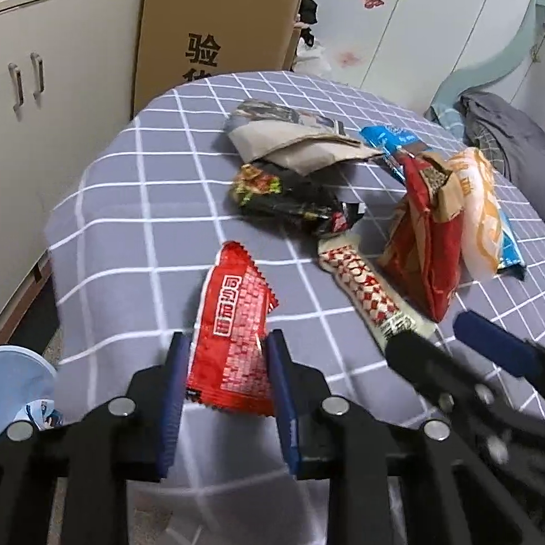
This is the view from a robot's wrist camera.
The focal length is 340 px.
Measured across, the red wrapper comes to 26 mm.
The distance from the camera to the red wrapper comes out to 126 mm.
